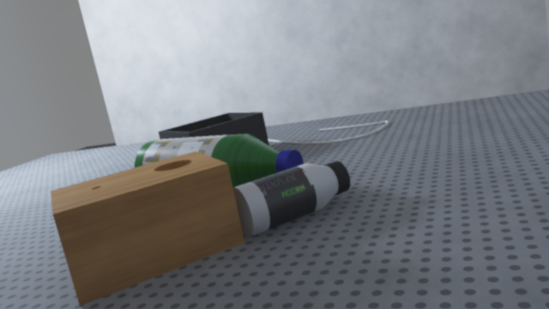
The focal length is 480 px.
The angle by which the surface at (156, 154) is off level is 48°.
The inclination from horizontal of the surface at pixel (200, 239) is 90°.
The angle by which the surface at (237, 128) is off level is 90°.
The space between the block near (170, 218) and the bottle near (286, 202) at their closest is 0.6 centimeters.
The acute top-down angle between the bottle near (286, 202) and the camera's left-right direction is 28°.
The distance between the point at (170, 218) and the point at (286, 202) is 9.3 centimeters.
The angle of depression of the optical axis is 12°.
